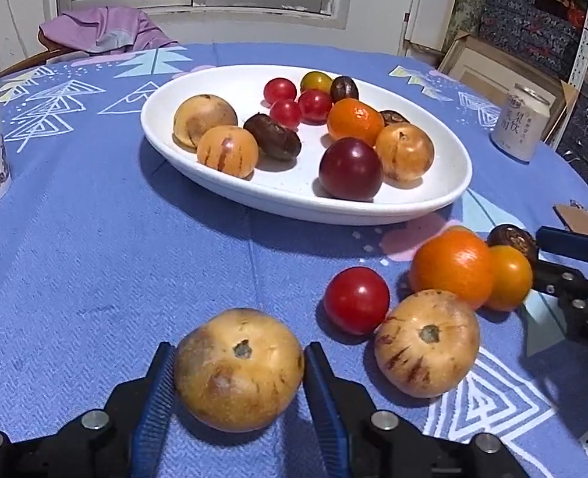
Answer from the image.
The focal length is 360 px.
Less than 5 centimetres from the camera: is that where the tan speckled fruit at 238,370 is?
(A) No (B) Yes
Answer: A
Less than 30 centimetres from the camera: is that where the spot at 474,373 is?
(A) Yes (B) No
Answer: A
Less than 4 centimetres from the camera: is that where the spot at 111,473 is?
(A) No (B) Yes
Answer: A
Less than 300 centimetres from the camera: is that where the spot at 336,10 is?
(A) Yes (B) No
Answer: A
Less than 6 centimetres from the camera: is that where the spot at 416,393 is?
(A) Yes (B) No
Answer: B
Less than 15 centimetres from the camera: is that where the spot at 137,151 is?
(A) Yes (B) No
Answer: B
